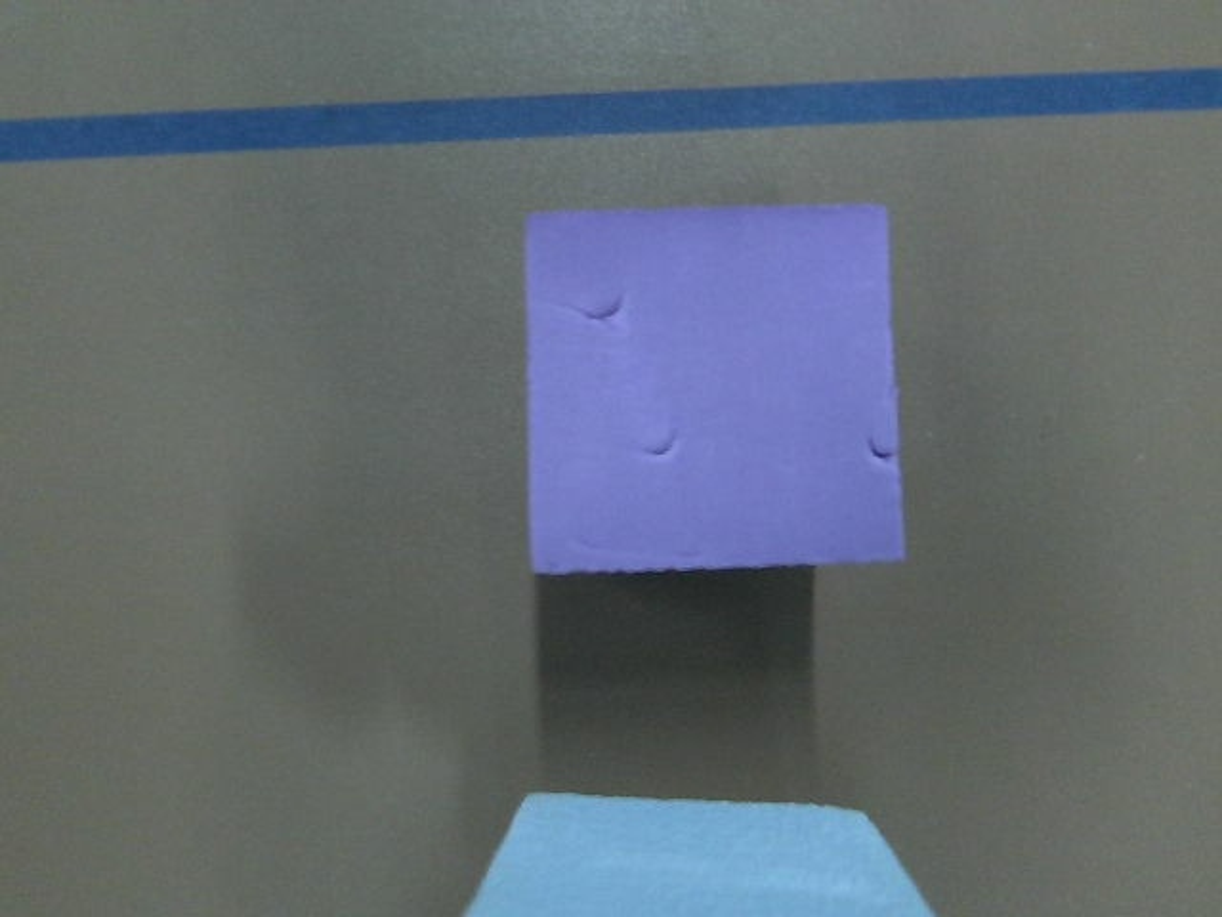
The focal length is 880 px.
<question>How wide does the purple block at (715, 428) measure? Round it.</question>
<answer>roughly 0.06 meters</answer>
